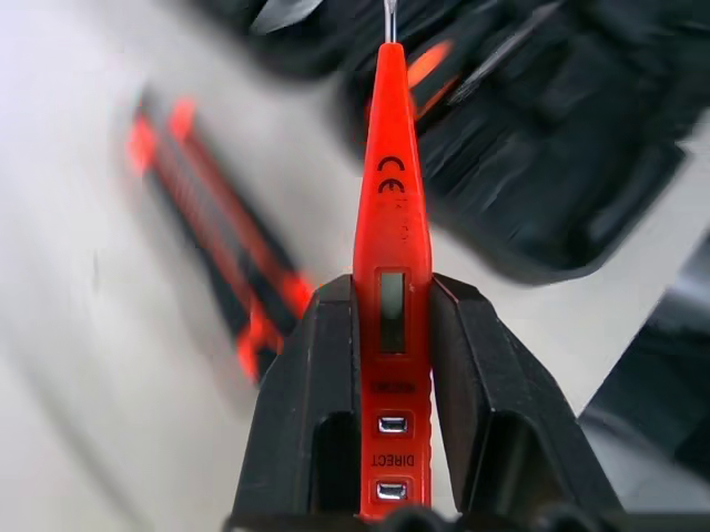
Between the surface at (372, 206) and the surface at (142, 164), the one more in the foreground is the surface at (372, 206).
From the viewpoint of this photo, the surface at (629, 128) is 21.9 centimetres away.
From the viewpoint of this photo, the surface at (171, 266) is 18.1 centimetres away.
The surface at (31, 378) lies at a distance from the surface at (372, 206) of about 15.9 centimetres.
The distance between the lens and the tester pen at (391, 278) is 8.7 centimetres.
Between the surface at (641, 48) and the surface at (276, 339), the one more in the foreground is the surface at (276, 339).
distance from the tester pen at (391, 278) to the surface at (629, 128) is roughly 20.1 centimetres
